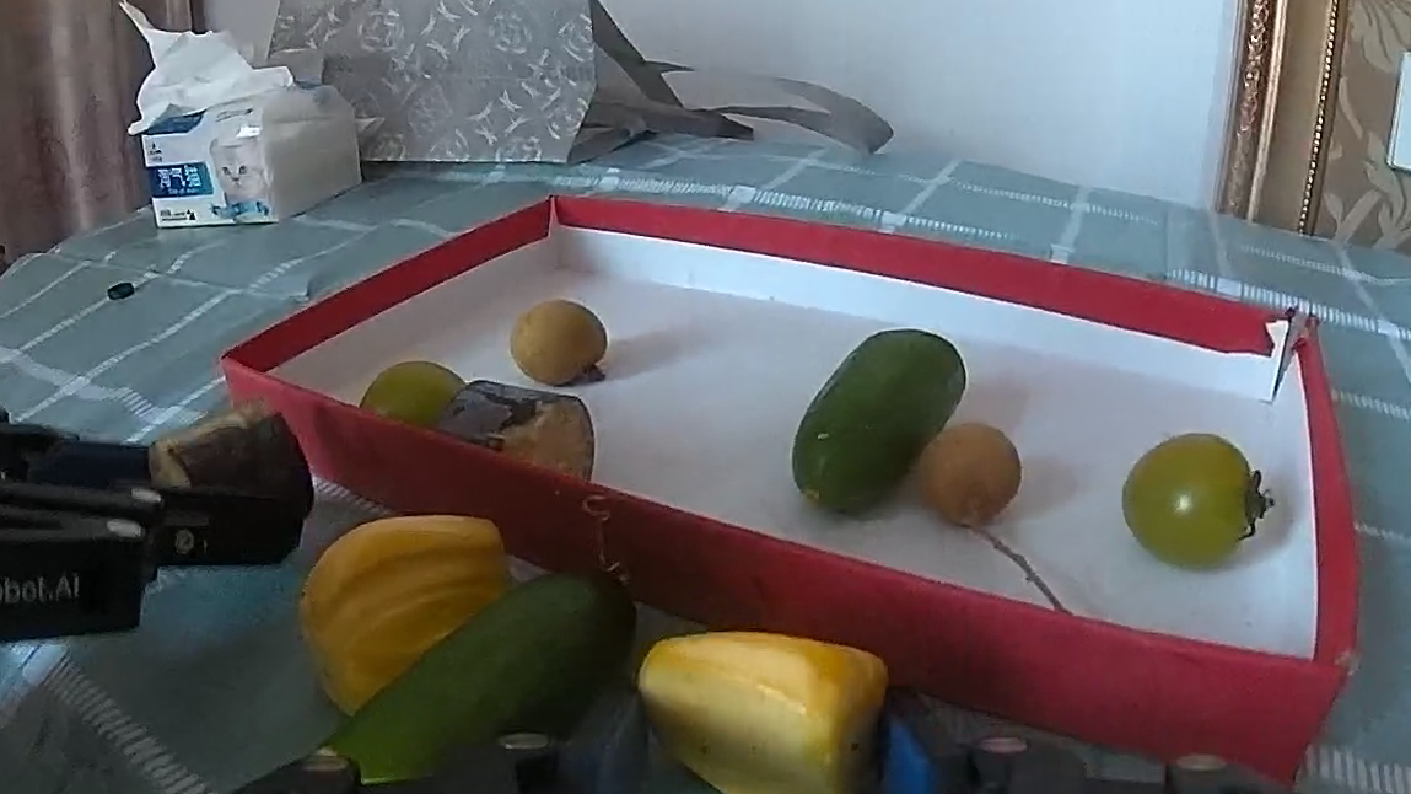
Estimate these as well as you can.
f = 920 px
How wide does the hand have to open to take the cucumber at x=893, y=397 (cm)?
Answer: 3.2 cm
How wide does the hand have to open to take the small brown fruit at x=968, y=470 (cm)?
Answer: 2.6 cm
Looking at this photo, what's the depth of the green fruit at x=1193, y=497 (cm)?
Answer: 20.6 cm
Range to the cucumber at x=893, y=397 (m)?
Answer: 0.244 m
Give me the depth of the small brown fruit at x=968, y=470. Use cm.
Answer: 22.9 cm
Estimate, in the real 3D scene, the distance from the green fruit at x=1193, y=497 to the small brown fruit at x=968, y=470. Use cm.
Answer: 5.8 cm
